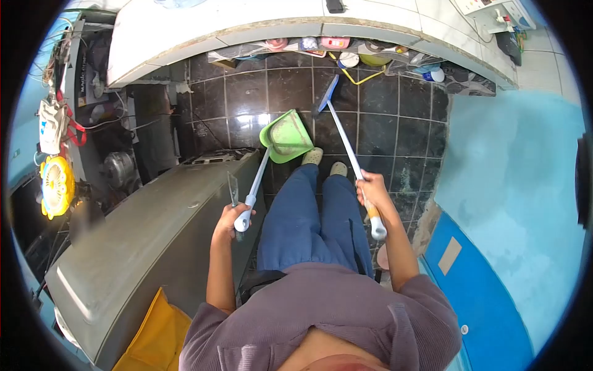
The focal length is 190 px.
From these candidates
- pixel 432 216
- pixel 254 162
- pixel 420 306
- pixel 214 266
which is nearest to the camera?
pixel 420 306

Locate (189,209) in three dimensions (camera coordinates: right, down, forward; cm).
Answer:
(-36.1, 9.3, 53.7)

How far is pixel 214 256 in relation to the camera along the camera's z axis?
40.4 centimetres

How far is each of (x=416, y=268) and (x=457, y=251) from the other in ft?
4.066

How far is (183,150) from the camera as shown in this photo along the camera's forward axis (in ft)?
4.105

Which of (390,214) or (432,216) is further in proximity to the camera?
(432,216)

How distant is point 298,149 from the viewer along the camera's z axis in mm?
1239

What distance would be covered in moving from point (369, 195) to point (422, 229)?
151.8 centimetres

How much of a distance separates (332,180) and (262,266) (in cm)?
85.0

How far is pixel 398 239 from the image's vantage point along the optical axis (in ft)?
1.298

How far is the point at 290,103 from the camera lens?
116.0 cm

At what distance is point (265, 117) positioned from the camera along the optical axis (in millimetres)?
2955

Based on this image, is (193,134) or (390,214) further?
(193,134)

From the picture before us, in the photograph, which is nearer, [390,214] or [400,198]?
[390,214]

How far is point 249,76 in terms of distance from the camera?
3.610 ft

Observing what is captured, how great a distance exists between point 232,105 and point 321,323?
4.296 feet

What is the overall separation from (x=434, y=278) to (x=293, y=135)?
1.756 m

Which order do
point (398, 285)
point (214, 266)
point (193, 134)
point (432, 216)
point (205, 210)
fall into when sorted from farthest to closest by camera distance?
point (432, 216) → point (193, 134) → point (205, 210) → point (214, 266) → point (398, 285)

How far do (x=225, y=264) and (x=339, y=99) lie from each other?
44.50 inches

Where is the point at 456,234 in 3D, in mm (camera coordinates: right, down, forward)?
(1249, 430, 1104)

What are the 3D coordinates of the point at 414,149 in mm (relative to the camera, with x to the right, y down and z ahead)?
(863, -237, 1242)

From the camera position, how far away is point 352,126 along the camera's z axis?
4.001 feet

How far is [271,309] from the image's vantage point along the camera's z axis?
0.229m
